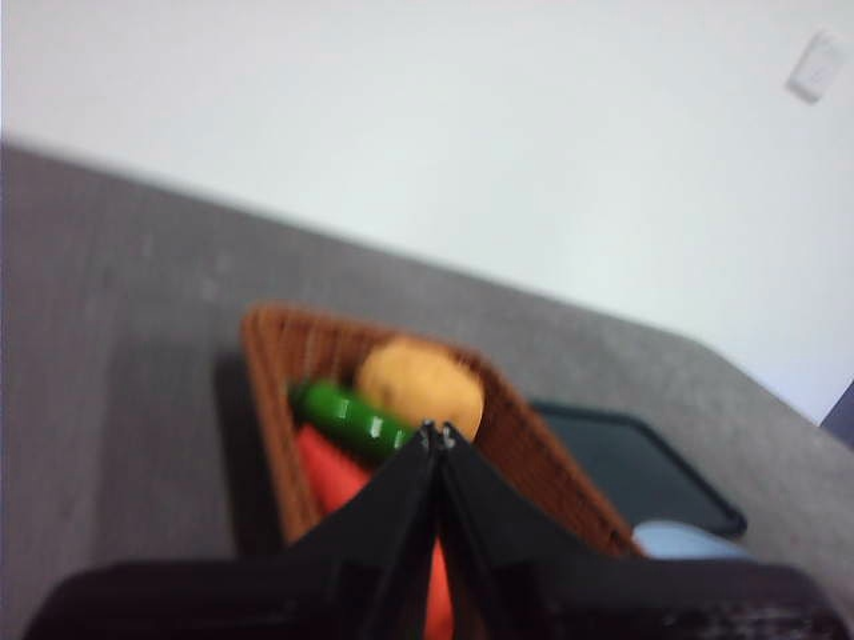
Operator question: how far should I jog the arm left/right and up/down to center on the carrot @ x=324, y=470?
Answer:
59 mm to the left, 112 mm down.
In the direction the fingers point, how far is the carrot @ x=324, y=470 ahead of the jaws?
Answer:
Approximately 163 mm.
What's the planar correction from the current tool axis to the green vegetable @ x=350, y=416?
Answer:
52 mm to the left, 107 mm down.
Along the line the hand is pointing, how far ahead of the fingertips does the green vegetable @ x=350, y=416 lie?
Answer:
Approximately 210 mm.
